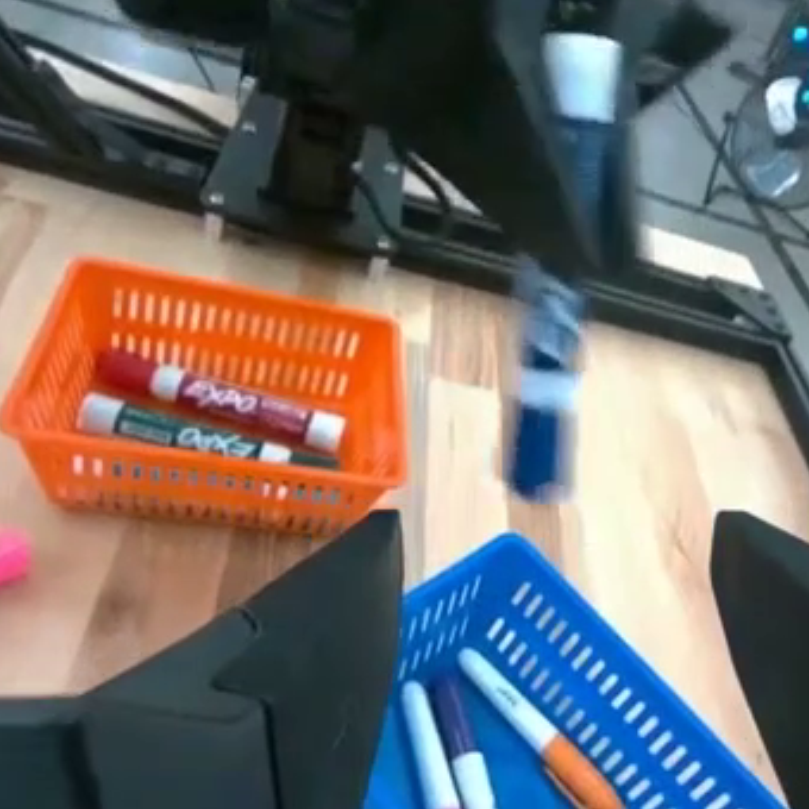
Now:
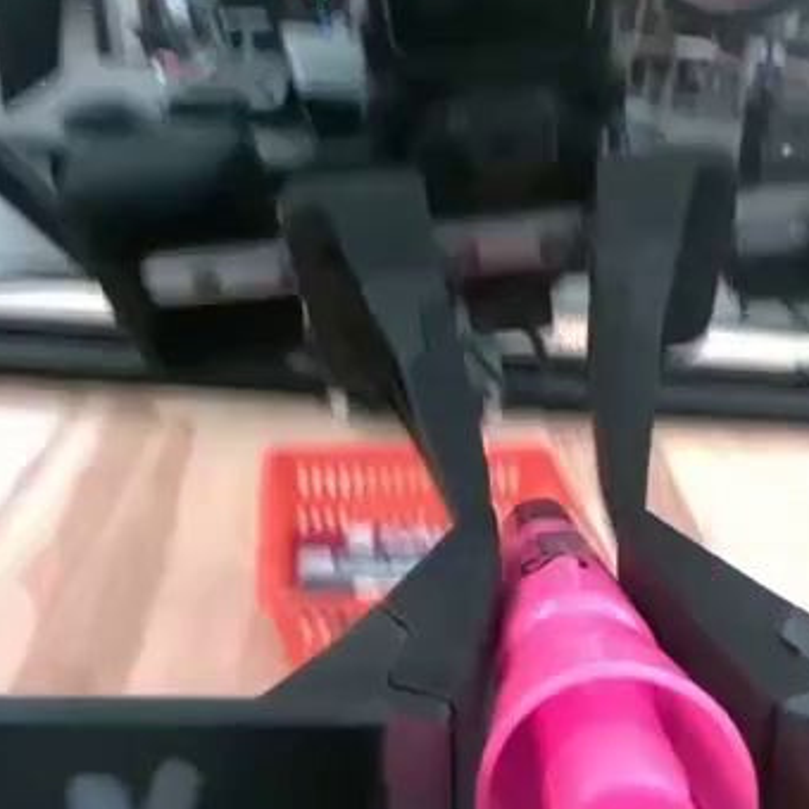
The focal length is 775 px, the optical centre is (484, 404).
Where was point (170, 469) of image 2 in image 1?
[4, 257]
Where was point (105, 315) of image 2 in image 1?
out of view
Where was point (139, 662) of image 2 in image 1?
out of view
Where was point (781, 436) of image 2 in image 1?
[671, 348]
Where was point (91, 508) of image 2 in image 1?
out of view
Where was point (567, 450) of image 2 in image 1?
[447, 320]
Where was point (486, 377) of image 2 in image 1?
[381, 224]
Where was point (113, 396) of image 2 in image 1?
out of view
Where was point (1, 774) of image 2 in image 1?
on the gripper
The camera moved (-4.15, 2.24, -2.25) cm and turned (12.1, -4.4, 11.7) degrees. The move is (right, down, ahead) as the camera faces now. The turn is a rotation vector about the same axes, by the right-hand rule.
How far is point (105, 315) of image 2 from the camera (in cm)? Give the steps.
In image 1: out of view, so can't triangulate
Estimated depth ≈ 58.3 cm
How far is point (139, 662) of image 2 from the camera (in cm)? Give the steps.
In image 1: out of view, so can't triangulate
Estimated depth ≈ 33.4 cm
